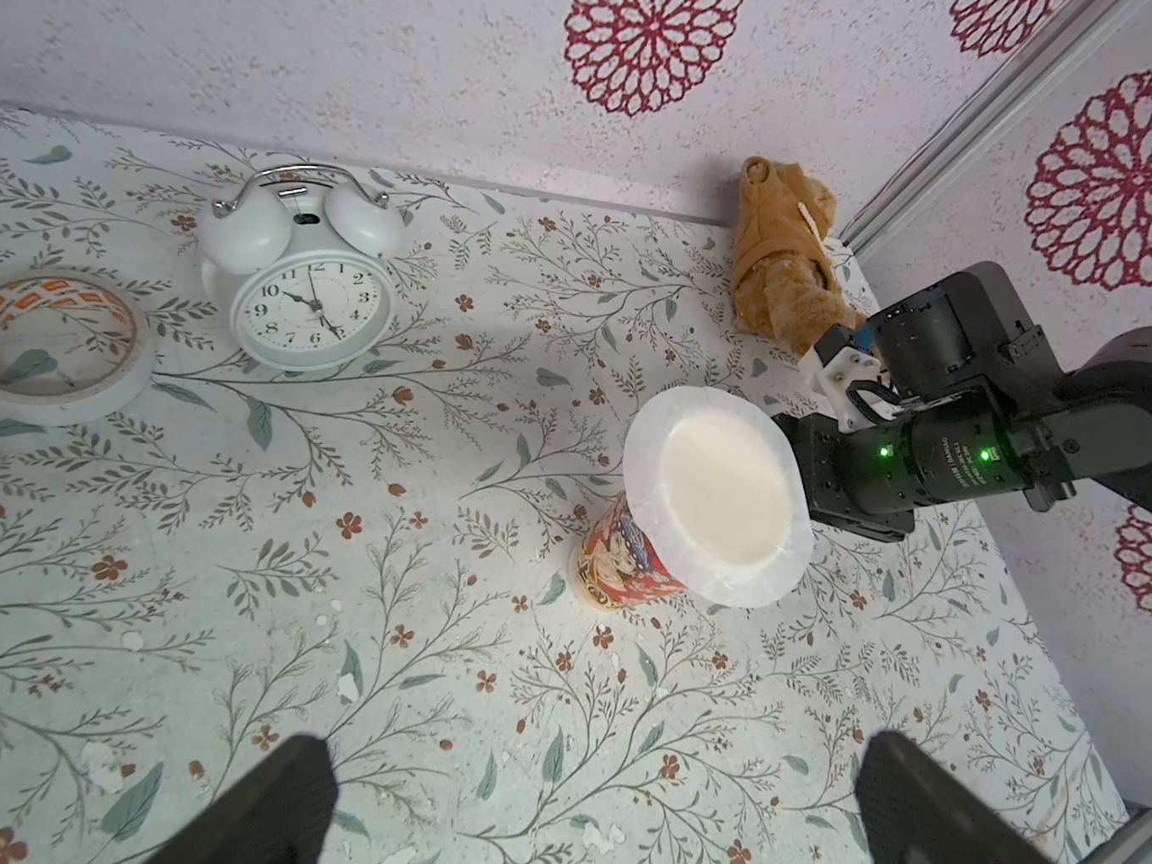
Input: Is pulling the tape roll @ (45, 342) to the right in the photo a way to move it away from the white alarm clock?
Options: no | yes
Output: no
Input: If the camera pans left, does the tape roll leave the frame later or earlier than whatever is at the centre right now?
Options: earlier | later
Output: later
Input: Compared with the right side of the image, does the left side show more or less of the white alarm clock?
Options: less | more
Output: more
